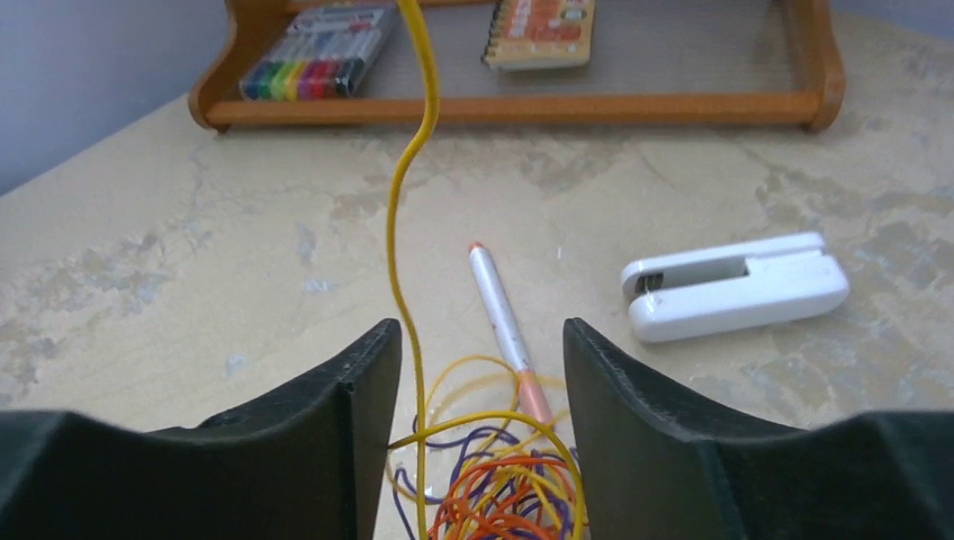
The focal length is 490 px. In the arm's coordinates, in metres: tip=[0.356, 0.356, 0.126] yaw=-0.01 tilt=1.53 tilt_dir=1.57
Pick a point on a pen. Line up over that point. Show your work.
Pen: at (501, 316)
Spot straight below the gripper: (527, 445)
Offset right in the picture ≈ -0.011 m
Offset up in the picture ≈ 0.070 m
Picture right, in the arm's axes = (cos(yaw), sin(yaw)) = (cos(-0.01), sin(-0.01)) = (1.000, -0.010)
Picture up, in the arm's axes = (-sin(yaw), cos(yaw)) = (0.010, 1.000)
Move = offset right · picture right + offset up · picture up = -0.011 · (1.000, -0.010) + 0.070 · (0.010, 1.000) = (-0.010, 0.070) m
Goal = tip + move = (0.356, 0.356) + (-0.010, 0.070) = (0.346, 0.426) m
Length of the move = √((-0.010)² + 0.070²) = 0.071 m
Lined up to begin with (within 0.02 m)? 0.071 ≥ 0.02, so no
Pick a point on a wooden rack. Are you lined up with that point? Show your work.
Wooden rack: at (519, 109)
Spot straight below the gripper: (527, 445)
Offset right in the picture ≈ 0.009 m
Offset up in the picture ≈ 0.229 m
Picture right, in the arm's axes = (cos(yaw), sin(yaw)) = (cos(-0.01), sin(-0.01)) = (1.000, -0.010)
Picture up, in the arm's axes = (-sin(yaw), cos(yaw)) = (0.010, 1.000)
Move = offset right · picture right + offset up · picture up = 0.009 · (1.000, -0.010) + 0.229 · (0.010, 1.000) = (0.011, 0.229) m
Goal = tip + move = (0.356, 0.356) + (0.011, 0.229) = (0.367, 0.585) m
Length of the move = √(0.011² + 0.229²) = 0.229 m
Lined up (within 0.02 m)? 0.229 ≥ 0.02, so no
